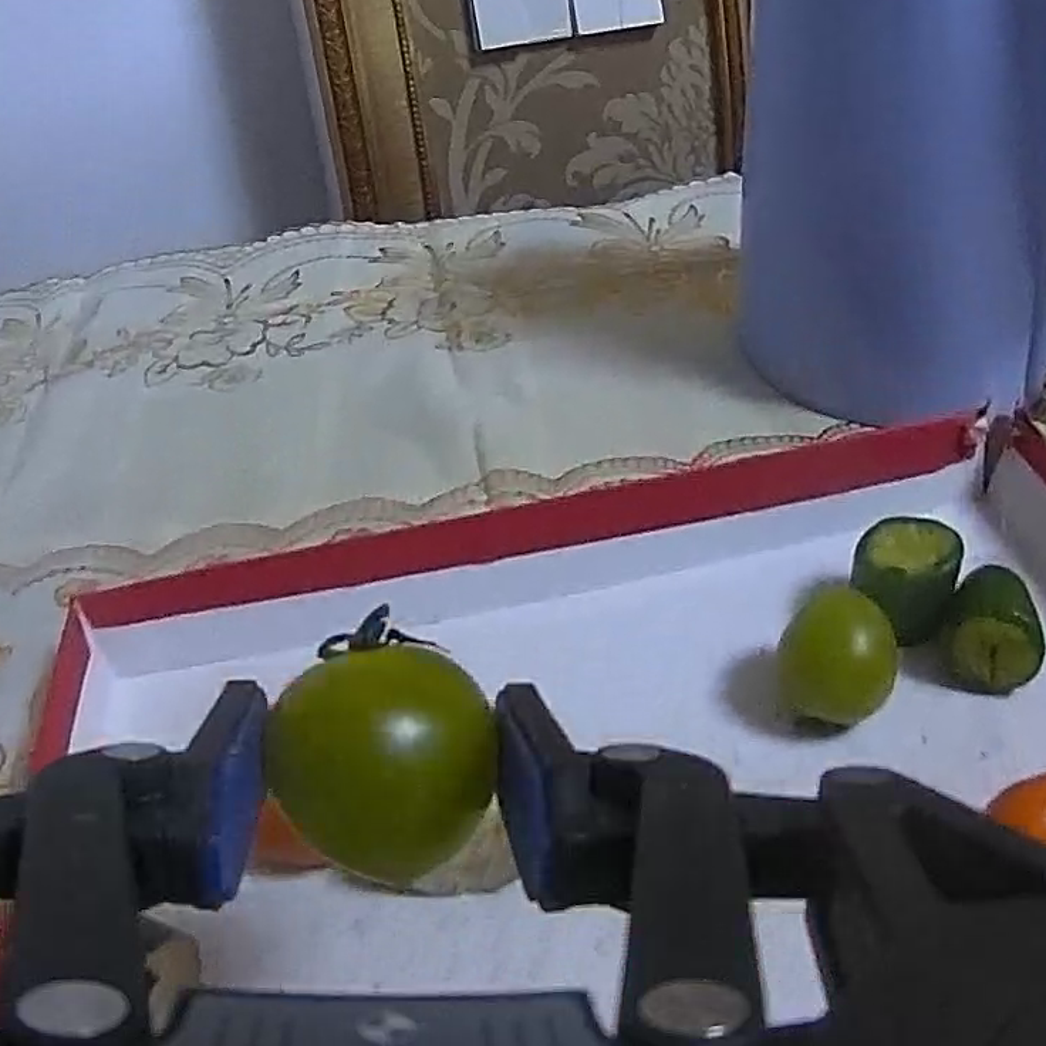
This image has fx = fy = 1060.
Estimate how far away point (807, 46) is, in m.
0.346
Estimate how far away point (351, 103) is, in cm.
83.2
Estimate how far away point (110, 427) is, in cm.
48.5
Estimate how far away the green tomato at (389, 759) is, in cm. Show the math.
Physical span ≈ 3.2 cm
Opposite edges: (296, 678), (474, 833)
Span in pixels = √((474 - 296)² + (833 - 678)²) = 236 px
Depth = focal length · physical span / span in pixels = 1060 · 3.2 / 236 = 14.4 cm
